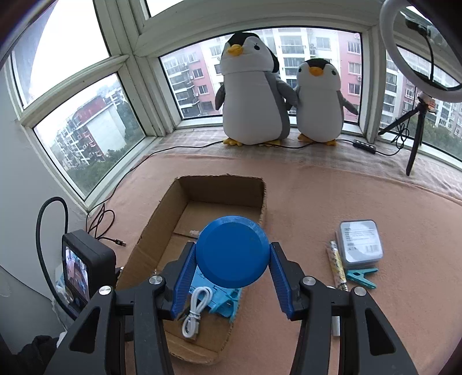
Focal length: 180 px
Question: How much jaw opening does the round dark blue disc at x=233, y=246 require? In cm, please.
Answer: 5 centimetres.

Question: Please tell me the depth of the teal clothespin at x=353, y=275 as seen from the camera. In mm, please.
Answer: 185 millimetres.

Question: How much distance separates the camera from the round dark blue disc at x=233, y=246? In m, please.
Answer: 0.11 metres.

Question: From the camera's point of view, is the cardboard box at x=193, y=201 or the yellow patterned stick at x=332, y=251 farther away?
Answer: The cardboard box.

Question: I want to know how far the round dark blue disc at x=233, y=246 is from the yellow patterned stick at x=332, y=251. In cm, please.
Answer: 18 centimetres.

